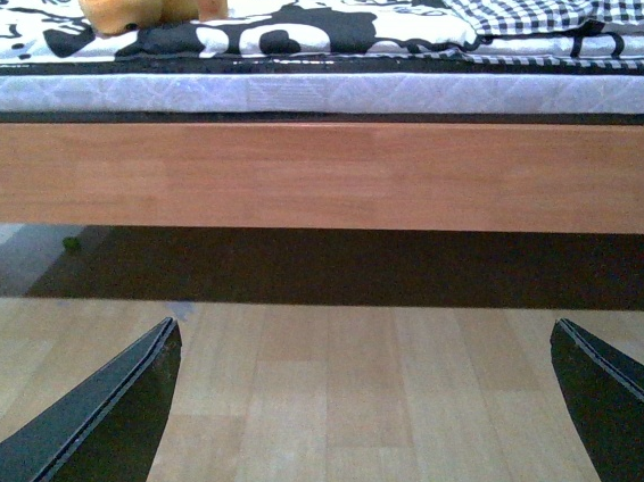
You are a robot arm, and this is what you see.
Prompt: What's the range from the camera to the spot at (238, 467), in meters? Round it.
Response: 0.64m

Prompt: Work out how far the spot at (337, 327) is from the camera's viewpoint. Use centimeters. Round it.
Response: 90cm

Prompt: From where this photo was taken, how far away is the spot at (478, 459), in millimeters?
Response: 648mm

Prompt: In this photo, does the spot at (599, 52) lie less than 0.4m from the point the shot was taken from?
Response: no

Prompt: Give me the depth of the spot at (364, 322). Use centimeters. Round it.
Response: 91cm

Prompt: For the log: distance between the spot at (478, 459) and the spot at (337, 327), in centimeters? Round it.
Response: 35cm

